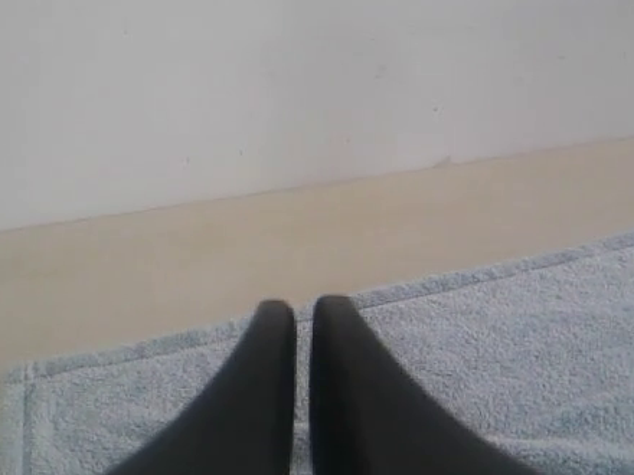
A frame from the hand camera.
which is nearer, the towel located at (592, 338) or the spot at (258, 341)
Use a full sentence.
Looking at the towel located at (592, 338) and the spot at (258, 341), the camera sits closer to the spot at (258, 341).
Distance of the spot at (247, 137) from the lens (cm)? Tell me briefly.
The depth at the spot at (247, 137) is 68.2 cm.
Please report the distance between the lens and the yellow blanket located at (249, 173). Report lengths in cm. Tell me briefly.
No yellow blanket in view, so I can't say.
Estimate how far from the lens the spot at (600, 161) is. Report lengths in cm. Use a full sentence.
Measured from the camera, the spot at (600, 161) is 75.2 cm away.
